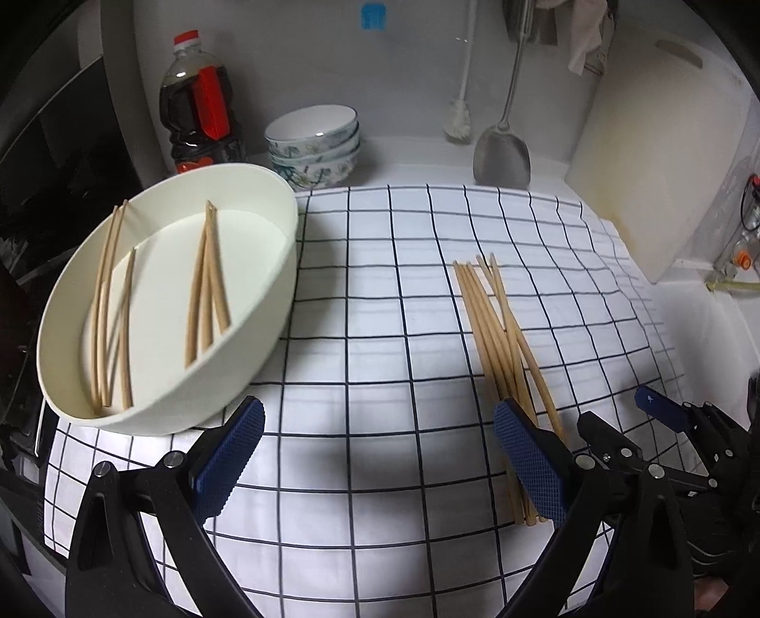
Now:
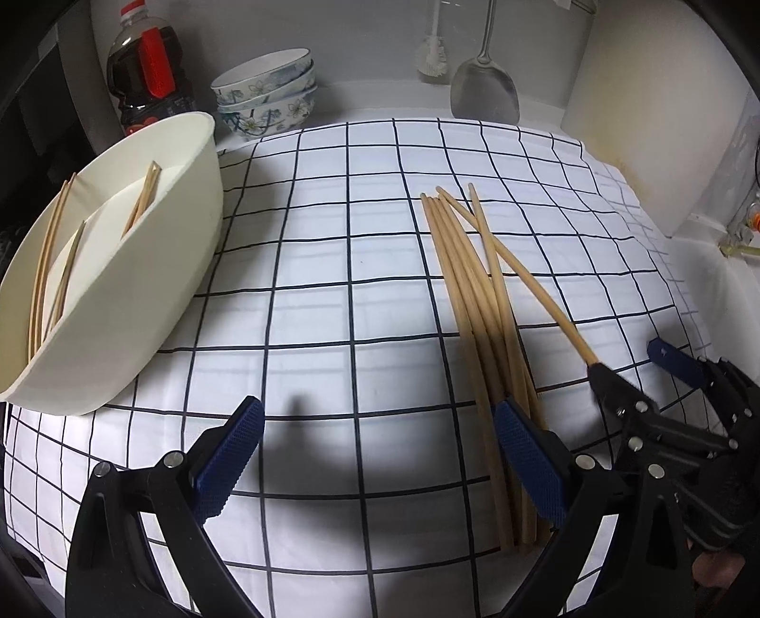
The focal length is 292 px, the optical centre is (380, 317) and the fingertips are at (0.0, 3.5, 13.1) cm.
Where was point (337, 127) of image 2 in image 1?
[380, 189]
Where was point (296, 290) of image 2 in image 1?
[364, 339]
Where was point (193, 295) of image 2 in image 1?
[278, 337]
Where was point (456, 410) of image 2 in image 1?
[483, 427]
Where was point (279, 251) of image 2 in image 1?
[346, 306]
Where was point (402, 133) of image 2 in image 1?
[435, 200]
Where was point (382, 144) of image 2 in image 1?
[419, 210]
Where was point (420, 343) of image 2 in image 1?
[457, 382]
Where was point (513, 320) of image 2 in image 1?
[521, 364]
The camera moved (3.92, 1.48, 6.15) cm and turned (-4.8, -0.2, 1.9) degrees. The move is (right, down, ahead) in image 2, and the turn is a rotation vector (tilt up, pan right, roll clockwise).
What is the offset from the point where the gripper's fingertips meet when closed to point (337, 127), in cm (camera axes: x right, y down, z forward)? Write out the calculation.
Same point in image 1: (380, 189)
Lens distortion: too large to triangulate
Depth by eye ~ 24.6 cm
Right of the camera ~ -4.3 cm
Down from the camera ~ -19.1 cm
From the fingertips = (right, down, depth) - fingertips = (-4.3, -19.1, 24.6) - (0.0, 3.5, 13.1) = (-4.3, -22.6, 11.5) cm
Would the fingertips close on that exact spot? no
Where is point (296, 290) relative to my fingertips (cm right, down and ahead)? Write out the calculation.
Same point in image 1: (364, 339)
Lens distortion: small
With the camera's turn undone = (364, 339) rotated by (4.8, 0.2, -1.9) degrees = (365, 315)
Parallax in x = 365 - 296 = 69 px
Pixels from centre = 365 - 380 = -15 px
Depth = (focal length * move right - pixels from centre * move ahead) / parallax = (292 * 3.92 - (-15) * 6.15) / 69 = (1144.64 - (-92.25)) / 69 = 1236.89 / 69 = 17.9 cm
Right of the camera ~ -5.3 cm
Down from the camera ~ -1.7 cm
From the fingertips = (right, down, depth) - fingertips = (-5.3, -1.7, 17.9) - (0.0, 3.5, 13.1) = (-5.3, -5.2, 4.8) cm
Would the fingertips close on that exact spot? no
